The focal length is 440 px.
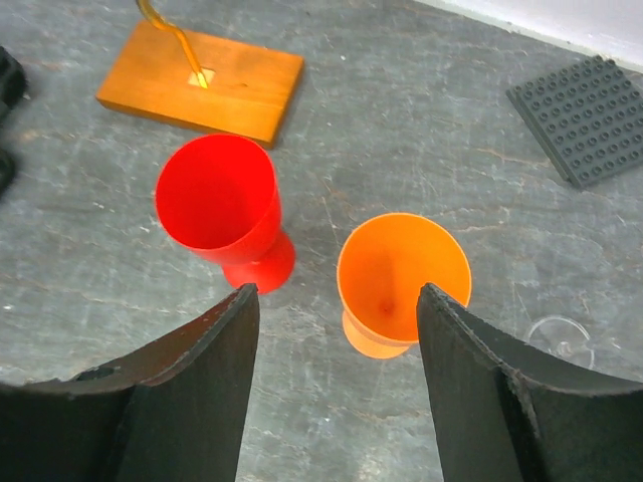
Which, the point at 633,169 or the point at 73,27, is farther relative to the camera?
the point at 73,27

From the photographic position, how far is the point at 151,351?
0.294 feet

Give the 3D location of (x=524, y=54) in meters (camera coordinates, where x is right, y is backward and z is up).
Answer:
(0.252, -0.522, 0.230)

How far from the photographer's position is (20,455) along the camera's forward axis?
4.5 cm

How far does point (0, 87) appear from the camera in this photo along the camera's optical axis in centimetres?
49.5

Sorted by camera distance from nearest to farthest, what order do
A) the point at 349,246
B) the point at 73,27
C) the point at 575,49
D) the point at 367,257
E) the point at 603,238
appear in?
1. the point at 349,246
2. the point at 367,257
3. the point at 603,238
4. the point at 575,49
5. the point at 73,27

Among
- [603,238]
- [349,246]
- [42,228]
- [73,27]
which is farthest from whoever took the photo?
[73,27]

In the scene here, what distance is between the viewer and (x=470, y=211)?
0.455m

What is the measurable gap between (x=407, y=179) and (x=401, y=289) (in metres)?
0.162

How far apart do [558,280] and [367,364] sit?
211 mm

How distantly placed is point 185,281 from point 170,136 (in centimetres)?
17.5

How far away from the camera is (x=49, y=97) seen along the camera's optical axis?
529 mm

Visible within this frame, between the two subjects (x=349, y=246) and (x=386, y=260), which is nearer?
(x=349, y=246)

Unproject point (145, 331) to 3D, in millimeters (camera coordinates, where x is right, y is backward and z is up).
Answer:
(-171, -430, -89)

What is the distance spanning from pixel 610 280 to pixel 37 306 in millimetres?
576

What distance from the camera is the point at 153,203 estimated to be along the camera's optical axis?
476 mm

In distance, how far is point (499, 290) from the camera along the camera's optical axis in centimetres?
42.5

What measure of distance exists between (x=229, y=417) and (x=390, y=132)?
0.430 metres

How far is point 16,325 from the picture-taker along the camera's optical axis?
0.438 m

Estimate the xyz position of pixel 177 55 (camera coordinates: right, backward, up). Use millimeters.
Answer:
(-168, -517, 218)

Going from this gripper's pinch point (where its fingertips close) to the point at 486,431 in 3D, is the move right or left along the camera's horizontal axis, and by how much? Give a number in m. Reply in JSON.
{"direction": "right", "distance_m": 0.024}

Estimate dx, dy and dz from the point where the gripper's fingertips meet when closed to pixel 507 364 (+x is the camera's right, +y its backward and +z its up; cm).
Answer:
(2.8, 7.2, -0.5)

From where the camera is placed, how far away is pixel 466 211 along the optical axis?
0.456 m

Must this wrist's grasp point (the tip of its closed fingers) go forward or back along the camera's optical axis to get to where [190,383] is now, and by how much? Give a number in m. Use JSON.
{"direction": "back", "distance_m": 0.068}

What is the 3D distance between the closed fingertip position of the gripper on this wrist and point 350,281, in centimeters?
14.2

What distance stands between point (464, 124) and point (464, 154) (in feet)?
0.131

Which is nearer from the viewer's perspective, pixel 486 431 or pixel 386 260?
pixel 486 431
